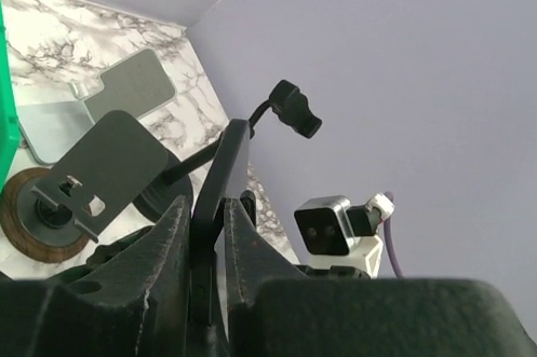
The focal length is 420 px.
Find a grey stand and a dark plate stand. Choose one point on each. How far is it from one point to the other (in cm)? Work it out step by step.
Grey stand: at (111, 90), depth ≈ 44.4 cm
Dark plate stand: at (106, 165), depth ≈ 35.3 cm
Offset across the image ≈ 8.0 cm
Depth offset = 44.4 - 35.3 = 9.1 cm
Total distance = sqrt(offset across the image^2 + depth offset^2) = sqrt(8.0^2 + 9.1^2) = 12.1 cm
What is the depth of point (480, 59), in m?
0.627
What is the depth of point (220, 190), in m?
0.143
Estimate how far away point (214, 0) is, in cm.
80.4
